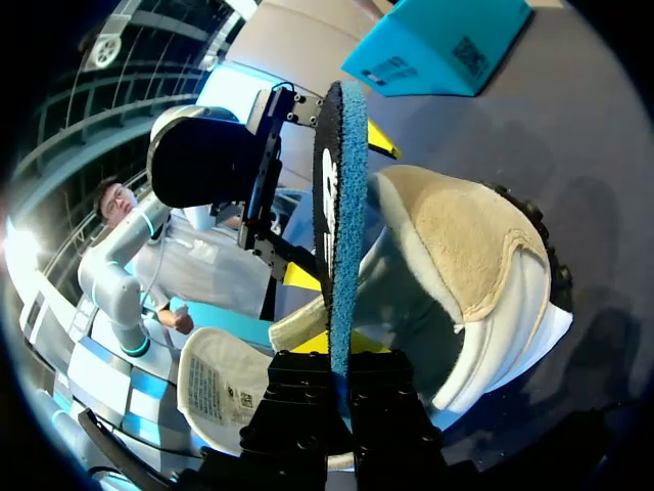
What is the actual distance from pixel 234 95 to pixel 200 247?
1252mm

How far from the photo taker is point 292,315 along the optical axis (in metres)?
0.115

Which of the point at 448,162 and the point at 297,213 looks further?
the point at 297,213

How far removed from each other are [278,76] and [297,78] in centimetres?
16.7

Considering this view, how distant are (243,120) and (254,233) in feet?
5.510

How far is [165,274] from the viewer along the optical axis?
68.1 cm

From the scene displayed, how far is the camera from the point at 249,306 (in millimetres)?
855

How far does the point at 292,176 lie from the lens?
1.984m

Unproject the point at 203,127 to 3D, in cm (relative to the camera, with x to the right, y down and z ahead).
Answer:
(-9.4, -8.5, 10.7)

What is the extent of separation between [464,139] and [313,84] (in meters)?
1.785

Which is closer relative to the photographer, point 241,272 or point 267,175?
point 267,175

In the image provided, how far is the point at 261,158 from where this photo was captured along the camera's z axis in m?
0.148

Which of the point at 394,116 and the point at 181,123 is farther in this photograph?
the point at 394,116

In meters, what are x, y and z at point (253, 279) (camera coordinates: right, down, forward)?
(-0.387, 0.124, 0.892)

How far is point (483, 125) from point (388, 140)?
15.7cm

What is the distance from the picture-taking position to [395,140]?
1.036 feet

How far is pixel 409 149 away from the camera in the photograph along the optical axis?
0.890ft

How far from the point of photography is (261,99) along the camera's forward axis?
4.55 inches

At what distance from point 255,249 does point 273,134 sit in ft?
0.301

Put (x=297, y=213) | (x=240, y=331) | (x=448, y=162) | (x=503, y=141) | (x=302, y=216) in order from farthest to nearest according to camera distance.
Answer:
(x=240, y=331), (x=297, y=213), (x=302, y=216), (x=448, y=162), (x=503, y=141)

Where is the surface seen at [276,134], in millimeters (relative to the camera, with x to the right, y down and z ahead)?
(-48, -86, 137)

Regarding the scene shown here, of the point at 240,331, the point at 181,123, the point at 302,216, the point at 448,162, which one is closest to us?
the point at 181,123

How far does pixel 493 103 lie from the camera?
14.8 centimetres
